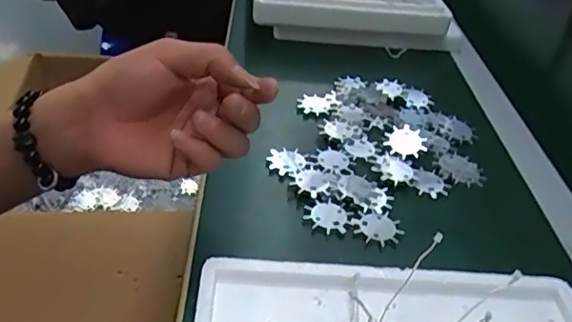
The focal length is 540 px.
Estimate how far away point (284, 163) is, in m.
0.482
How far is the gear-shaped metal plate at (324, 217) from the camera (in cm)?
43.4
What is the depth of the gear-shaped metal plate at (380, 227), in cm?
42.7
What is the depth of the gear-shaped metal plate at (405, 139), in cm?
51.9
